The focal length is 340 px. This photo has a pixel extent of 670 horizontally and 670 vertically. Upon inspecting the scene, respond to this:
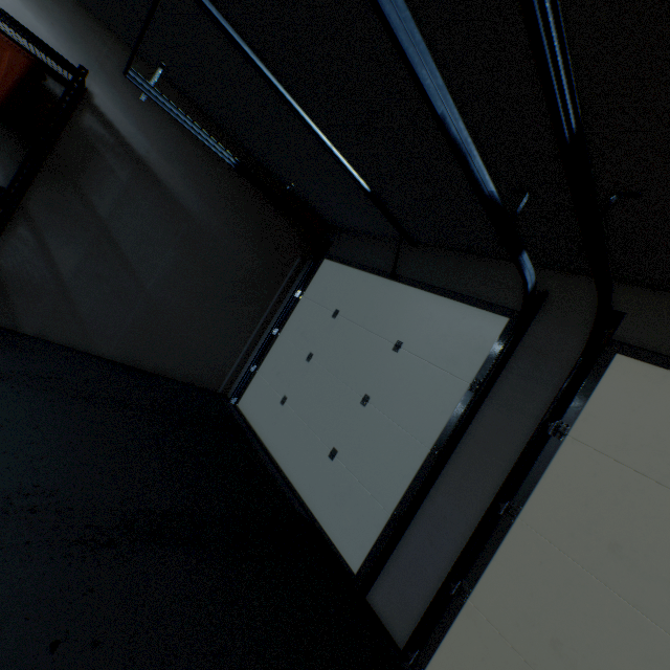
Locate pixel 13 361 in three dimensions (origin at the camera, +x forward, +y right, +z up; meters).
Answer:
(2.43, -2.33, -0.19)

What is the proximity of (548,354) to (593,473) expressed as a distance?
0.68 metres

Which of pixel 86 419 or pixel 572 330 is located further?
pixel 86 419

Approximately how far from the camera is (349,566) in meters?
2.31

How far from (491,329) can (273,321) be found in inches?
104

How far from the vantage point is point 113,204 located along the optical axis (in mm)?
2924

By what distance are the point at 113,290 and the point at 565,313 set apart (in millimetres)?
3673

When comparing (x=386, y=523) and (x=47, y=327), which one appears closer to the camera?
(x=386, y=523)

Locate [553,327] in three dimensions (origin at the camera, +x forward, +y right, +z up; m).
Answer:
(2.08, 1.35, 0.05)

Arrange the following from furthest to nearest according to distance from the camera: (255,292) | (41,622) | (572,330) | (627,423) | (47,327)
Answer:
(255,292) > (47,327) > (572,330) > (627,423) > (41,622)

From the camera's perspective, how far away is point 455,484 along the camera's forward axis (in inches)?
82.4

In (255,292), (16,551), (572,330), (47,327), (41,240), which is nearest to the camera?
(16,551)

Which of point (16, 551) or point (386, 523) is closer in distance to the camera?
point (16, 551)

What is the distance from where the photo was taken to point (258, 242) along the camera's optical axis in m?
3.78

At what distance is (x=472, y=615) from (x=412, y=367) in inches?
58.2

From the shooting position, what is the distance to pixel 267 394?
366 centimetres

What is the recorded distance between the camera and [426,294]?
2.77m

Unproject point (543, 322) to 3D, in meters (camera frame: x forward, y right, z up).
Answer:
(2.12, 1.32, 0.08)

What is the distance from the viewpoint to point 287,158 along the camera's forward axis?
293 cm

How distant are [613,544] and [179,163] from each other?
4.03 metres

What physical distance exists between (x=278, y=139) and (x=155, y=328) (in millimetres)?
2201

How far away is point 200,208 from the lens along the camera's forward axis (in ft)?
10.9

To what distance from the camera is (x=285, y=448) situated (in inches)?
124
